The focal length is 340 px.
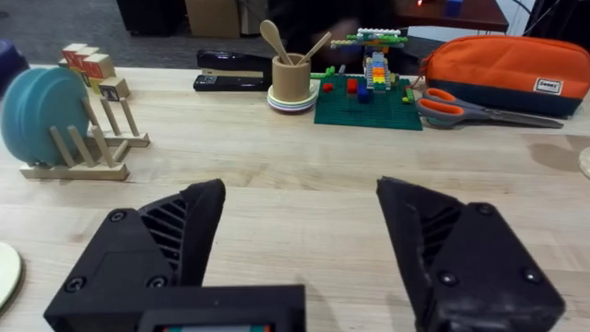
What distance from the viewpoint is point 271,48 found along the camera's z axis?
301.1 cm

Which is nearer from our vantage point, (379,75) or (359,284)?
(359,284)

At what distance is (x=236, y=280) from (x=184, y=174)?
17.0 centimetres

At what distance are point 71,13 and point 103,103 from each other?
448.2 cm

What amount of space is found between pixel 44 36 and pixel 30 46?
0.882 ft

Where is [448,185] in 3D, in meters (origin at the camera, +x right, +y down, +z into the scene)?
(0.181, 0.030, 0.409)

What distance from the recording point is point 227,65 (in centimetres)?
56.7

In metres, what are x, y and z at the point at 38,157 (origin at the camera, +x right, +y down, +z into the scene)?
(-0.296, -0.004, 0.382)

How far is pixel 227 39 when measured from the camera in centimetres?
323.4

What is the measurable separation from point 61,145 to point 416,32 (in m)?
2.946

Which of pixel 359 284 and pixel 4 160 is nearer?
pixel 359 284

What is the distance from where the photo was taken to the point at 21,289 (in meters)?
0.307

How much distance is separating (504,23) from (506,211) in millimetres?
1020

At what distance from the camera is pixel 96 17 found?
12.402 ft

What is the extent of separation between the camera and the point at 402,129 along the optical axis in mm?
500

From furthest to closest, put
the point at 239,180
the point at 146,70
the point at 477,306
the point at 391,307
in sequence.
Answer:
1. the point at 146,70
2. the point at 239,180
3. the point at 391,307
4. the point at 477,306

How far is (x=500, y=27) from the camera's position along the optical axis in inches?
44.56

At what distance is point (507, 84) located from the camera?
0.516 m

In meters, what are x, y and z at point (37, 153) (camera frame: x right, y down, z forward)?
(-0.294, -0.008, 0.378)

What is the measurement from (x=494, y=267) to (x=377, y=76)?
0.405 metres

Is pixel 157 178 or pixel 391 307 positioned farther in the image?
pixel 157 178

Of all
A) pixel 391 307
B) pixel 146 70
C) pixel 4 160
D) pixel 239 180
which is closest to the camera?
pixel 391 307

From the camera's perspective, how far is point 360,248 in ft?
1.120
